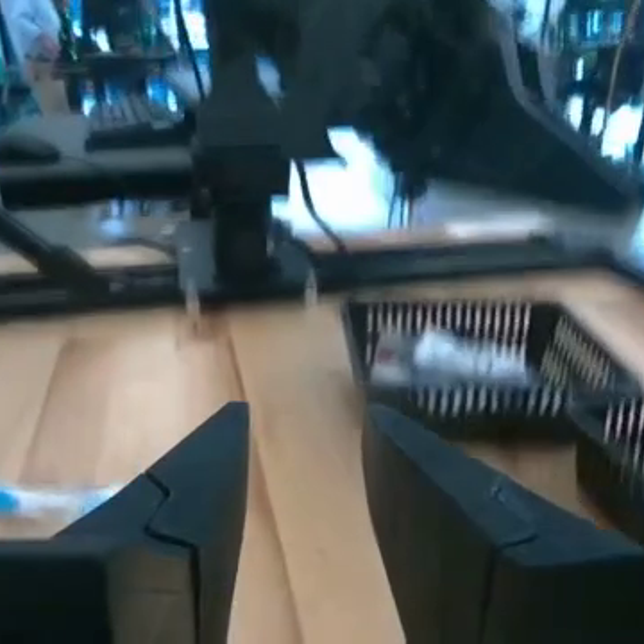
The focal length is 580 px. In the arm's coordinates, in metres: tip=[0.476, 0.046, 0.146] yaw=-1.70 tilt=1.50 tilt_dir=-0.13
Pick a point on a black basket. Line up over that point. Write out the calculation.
Black basket: at (491, 410)
Where the gripper would land: below the image
Error right in the image: about 0.116 m
Error up in the image: about 0.184 m
Image right, in the arm's axes = (cos(yaw), sin(yaw)) = (cos(-1.70), sin(-1.70)) = (-0.129, -0.992)
Image up, in the arm's axes = (-sin(yaw), cos(yaw)) = (0.992, -0.129)
Move = error right * image right + error up * image up = 0.116 * (-0.129, -0.992) + 0.184 * (0.992, -0.129) = (0.168, -0.139) m
New position = tip + move = (0.476, 0.046) + (0.168, -0.139) = (0.644, -0.093) m
Length of the move = sqrt(0.168^2 + (-0.139)^2) = 0.218 m
Lined up to begin with (within 0.02 m)? 0.218 >= 0.02, so no
